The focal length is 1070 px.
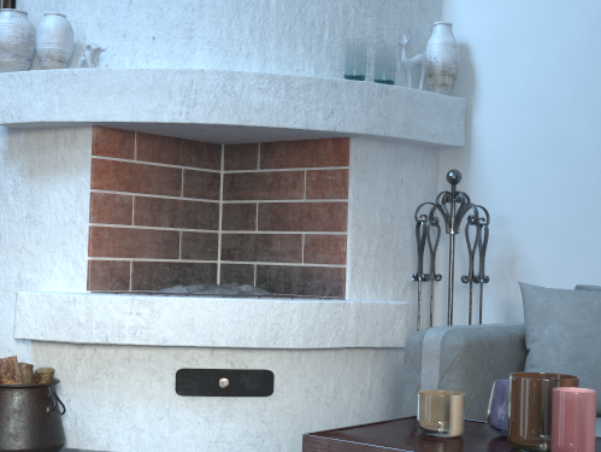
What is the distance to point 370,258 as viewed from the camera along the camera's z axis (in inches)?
186

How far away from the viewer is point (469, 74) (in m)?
4.95

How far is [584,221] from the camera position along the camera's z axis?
4534 mm

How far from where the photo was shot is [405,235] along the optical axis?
4.86 metres

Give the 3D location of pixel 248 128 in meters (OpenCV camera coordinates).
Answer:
(-0.22, -0.41, 4.51)

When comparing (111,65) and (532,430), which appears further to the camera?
(111,65)

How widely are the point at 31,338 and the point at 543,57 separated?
8.28 feet

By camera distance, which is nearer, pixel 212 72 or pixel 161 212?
pixel 212 72

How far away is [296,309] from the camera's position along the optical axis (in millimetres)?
4459

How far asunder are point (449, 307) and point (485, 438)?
2.55 meters

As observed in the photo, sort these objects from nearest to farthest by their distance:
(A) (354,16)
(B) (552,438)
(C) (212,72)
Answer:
(B) (552,438) → (C) (212,72) → (A) (354,16)

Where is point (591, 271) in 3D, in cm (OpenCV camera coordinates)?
(124, 20, 450)

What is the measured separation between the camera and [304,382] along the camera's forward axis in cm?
458

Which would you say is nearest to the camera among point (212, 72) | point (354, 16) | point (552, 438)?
point (552, 438)

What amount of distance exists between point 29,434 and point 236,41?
182 centimetres

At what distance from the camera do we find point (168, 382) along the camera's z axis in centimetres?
451

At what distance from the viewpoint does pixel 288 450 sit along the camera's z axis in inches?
179

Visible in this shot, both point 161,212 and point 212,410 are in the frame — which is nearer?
point 212,410

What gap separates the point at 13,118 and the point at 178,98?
758mm

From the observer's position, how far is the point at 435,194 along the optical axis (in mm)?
5017

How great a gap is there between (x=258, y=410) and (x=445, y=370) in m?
1.30

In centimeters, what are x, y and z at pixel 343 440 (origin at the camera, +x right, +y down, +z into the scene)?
(8, 40, 197)

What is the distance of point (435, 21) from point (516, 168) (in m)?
0.83
